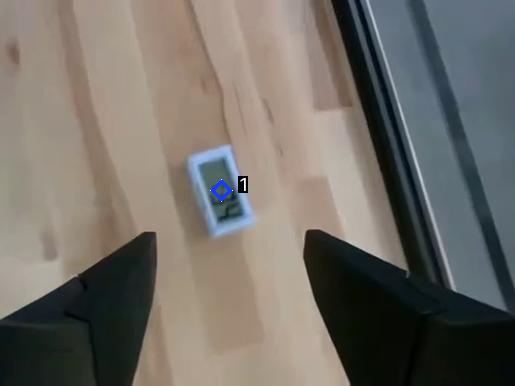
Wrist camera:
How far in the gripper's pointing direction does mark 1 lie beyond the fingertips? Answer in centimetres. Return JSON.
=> {"answer_cm": 14.8}
